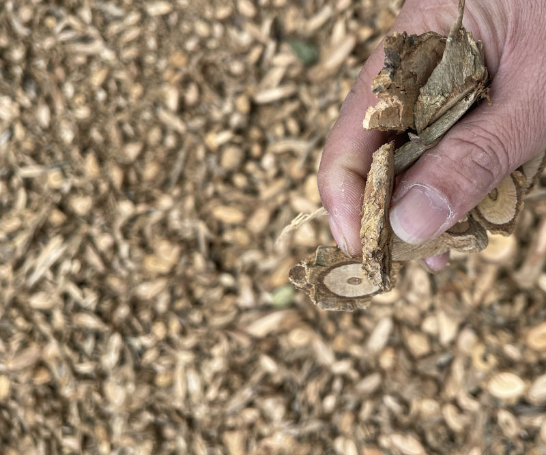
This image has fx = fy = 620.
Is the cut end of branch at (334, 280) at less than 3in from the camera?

No.

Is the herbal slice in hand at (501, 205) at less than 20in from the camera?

Yes.

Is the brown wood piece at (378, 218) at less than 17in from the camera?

Yes.

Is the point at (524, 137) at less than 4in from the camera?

No.

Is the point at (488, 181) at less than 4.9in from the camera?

No.

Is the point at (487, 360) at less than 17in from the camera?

Yes.

